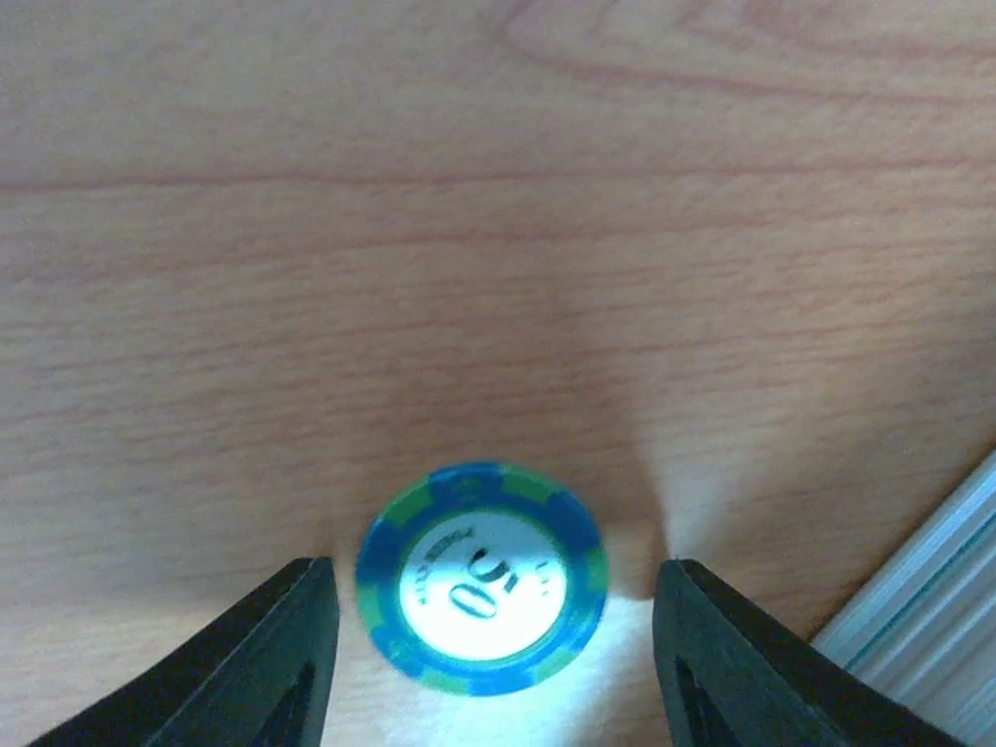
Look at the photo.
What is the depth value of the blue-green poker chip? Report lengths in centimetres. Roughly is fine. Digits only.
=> 10
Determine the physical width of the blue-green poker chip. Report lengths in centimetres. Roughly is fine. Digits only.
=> 4
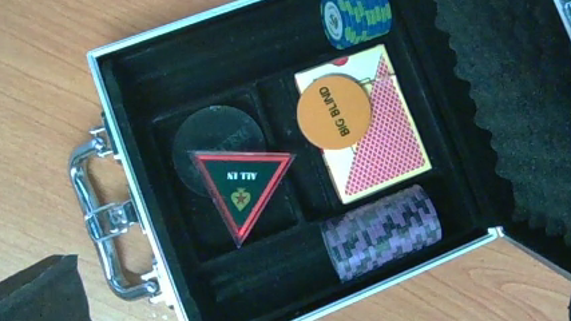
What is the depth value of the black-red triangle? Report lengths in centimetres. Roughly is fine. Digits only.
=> 34
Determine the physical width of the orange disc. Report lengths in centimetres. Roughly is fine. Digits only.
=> 5
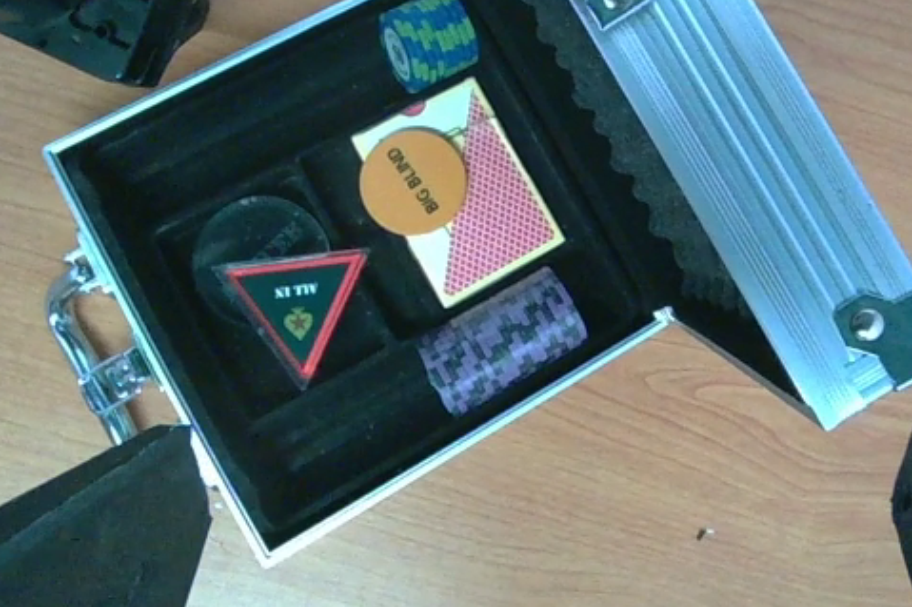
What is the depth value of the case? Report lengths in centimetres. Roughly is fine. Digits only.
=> 14
